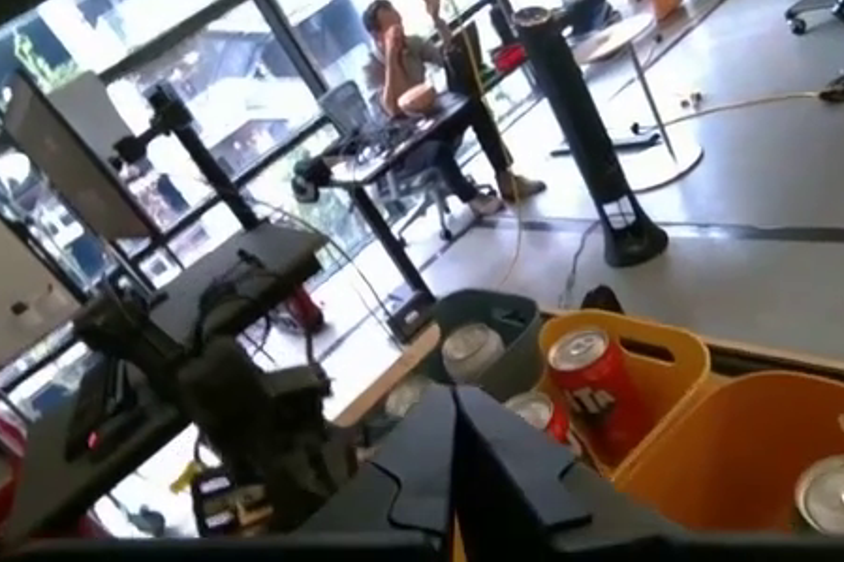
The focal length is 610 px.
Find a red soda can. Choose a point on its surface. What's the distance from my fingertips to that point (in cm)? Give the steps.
Where the fingertips would meet: pixel (461, 409), depth ≈ 10.9 cm
Red soda can: pixel (549, 410), depth ≈ 48.8 cm
Ahead = object depth − fingertip depth = 48.8 − 10.9 = 37.9 cm
Right of the fingertips ≈ 10.8 cm
Down from the fingertips ≈ 6.6 cm
Distance = √(ahead² + right² + down²) = √(37.9² + 10.8² + 6.6²) = 40.0 cm
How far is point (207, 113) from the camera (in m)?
3.498
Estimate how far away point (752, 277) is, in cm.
194.0
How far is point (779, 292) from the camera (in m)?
1.829
